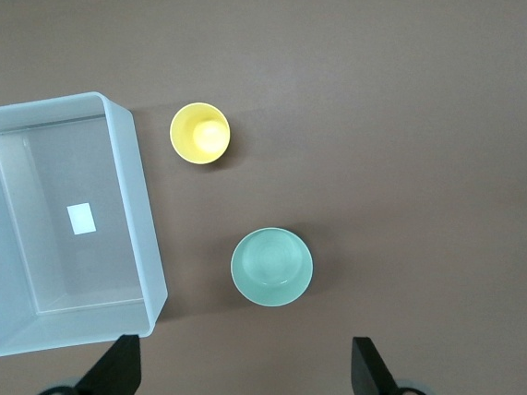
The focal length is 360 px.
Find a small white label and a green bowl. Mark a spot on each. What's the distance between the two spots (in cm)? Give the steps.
Small white label: pixel (79, 212), depth: about 55.5 cm
Green bowl: pixel (270, 262), depth: about 56.7 cm
Gap across the image: about 30.9 cm
Depth gap = 56.7 - 55.5 = 1.2 cm
Distance = sqrt(gap across the image^2 + depth gap^2) = sqrt(30.9^2 + 1.2^2) = 30.9 cm
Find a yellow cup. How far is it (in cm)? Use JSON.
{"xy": [198, 129], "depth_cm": 52.8}
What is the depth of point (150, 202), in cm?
55.2
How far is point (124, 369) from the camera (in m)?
0.133
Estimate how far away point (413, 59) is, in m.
0.514
